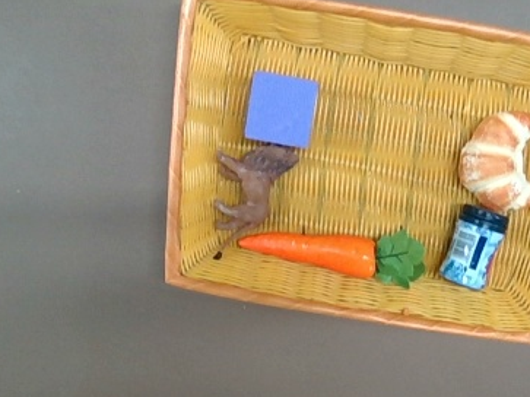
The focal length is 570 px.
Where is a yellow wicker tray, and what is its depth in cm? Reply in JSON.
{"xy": [408, 81], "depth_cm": 57.0}
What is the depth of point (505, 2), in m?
0.561
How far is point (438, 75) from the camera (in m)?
0.568
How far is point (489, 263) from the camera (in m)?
0.567
